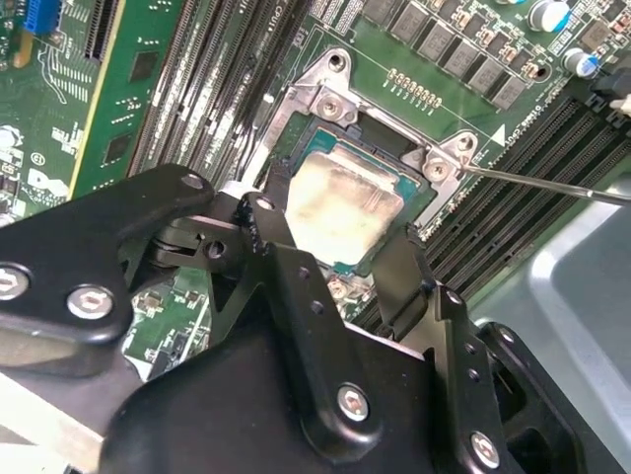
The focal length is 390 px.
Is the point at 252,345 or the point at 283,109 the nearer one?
the point at 252,345

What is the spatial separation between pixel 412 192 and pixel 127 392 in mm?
120

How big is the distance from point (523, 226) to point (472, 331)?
0.249 ft

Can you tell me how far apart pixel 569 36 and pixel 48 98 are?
0.18m

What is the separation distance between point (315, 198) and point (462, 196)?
6.0cm

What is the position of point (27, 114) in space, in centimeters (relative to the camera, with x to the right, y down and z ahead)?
(-10.4, -4.4, 14.0)

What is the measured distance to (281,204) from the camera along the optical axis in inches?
4.74

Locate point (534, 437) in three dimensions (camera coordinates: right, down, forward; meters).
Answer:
(0.050, 0.046, 0.088)

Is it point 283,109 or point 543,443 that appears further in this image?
point 283,109

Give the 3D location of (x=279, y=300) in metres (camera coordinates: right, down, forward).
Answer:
(-0.007, 0.013, 0.079)

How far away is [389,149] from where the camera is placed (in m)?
0.15

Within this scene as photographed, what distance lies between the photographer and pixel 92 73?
13.2 centimetres

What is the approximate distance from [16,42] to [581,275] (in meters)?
0.21

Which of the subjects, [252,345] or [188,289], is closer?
[252,345]

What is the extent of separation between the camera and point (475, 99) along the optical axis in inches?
5.31

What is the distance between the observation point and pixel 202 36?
0.12 meters

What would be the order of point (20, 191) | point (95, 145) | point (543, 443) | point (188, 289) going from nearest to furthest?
point (543, 443)
point (95, 145)
point (20, 191)
point (188, 289)

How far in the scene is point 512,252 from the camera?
17.2cm

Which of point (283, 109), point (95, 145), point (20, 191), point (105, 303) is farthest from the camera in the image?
point (20, 191)

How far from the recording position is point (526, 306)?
16.9cm

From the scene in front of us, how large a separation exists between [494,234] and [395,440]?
0.12 m

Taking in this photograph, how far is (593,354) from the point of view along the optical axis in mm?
137

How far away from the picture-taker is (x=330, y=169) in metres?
0.14
